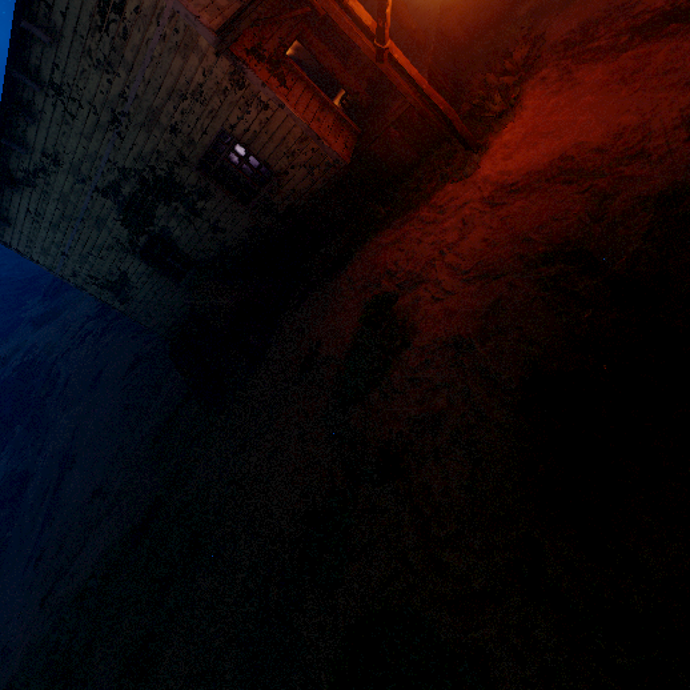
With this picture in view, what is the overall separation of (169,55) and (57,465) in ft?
65.2

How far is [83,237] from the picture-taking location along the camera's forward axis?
39.1 feet

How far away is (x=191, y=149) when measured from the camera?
29.8 ft

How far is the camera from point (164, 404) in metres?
14.4

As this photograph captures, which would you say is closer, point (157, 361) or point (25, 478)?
point (157, 361)

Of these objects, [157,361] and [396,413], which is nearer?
[396,413]

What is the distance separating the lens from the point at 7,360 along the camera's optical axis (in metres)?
30.3

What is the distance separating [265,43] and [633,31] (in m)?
6.27

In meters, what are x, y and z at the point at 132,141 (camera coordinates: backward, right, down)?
(-9.19, -4.73, -4.50)

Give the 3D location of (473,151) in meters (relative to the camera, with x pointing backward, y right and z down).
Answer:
(-6.77, 2.03, -3.07)

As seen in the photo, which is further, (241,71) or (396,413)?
(241,71)

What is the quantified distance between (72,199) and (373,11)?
10.5 m

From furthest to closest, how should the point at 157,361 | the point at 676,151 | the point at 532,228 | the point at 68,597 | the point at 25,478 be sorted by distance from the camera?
the point at 25,478 > the point at 157,361 > the point at 68,597 > the point at 532,228 > the point at 676,151

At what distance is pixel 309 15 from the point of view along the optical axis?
10.2m

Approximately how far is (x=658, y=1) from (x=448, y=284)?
172 inches

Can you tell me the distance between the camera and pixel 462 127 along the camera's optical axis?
6.62 meters

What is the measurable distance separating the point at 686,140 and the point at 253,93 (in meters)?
6.91

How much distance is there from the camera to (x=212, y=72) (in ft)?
25.4

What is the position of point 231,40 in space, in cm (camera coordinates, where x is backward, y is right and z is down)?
(-713, -196, -521)

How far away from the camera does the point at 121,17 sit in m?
7.30

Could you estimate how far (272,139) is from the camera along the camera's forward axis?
8580 mm

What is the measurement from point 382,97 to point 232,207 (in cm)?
428

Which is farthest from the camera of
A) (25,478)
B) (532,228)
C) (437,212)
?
(25,478)
